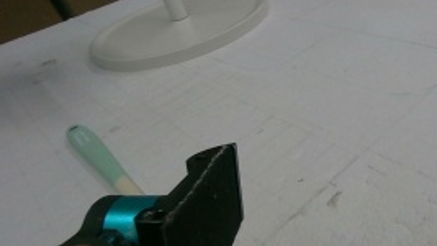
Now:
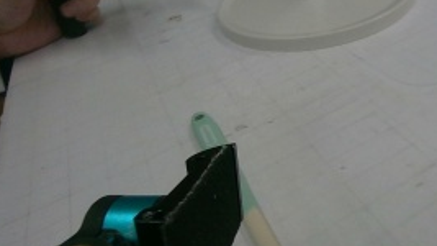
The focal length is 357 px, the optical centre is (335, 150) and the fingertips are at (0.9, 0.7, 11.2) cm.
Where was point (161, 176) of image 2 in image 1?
[38, 183]
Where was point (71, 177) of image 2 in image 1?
out of view
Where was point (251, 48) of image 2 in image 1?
[124, 71]
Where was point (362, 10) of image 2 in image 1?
[220, 25]
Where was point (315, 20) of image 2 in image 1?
[182, 38]
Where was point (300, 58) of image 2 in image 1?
[169, 70]
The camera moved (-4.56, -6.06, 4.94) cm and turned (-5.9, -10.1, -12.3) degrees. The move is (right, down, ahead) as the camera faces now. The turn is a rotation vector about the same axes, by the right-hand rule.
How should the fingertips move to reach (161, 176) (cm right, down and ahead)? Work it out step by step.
Match in image 1: (38, 183)
Lens distortion: small
Corrected for the turn = (38, 183) rotated by (5.9, 10.1, 12.3) degrees = (134, 94)
Disparity in y = 94 - 176 = -82 px
Pixels from centre = 94 - 150 = -56 px
Depth = (focal length * move down - pixels from centre * move ahead) / disparity = (357 * (-6.06) - (-56) * 4.94) / (-82) = (-2163.42 - (-276.64)) / (-82) = -1886.78 / (-82) = 23.0 cm
Right of the camera = (x - centre x) * depth / focal length = (161 - 335) * 23.0 / 357 = -11.2 cm
Down from the camera = (y - centre y) * depth / focal length = (176 - 150) * 23.0 / 357 = 1.7 cm
From the fingertips = (right, down, depth) - fingertips = (-11.2, 1.7, 23.0) - (0.9, 0.7, 11.2) = (-12.1, 1.0, 11.8) cm
Between the fingers? no
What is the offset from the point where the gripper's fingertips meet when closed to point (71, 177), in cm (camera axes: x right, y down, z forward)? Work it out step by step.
Match in image 1: out of view, so can't triangulate
Estimated depth: about 22.9 cm
Right of the camera: about -17.1 cm
Down from the camera: about 1.8 cm
From the fingertips = (right, down, depth) - fingertips = (-17.1, 1.8, 22.9) - (0.9, 0.7, 11.2) = (-18.0, 1.1, 11.7) cm
Between the fingers? no
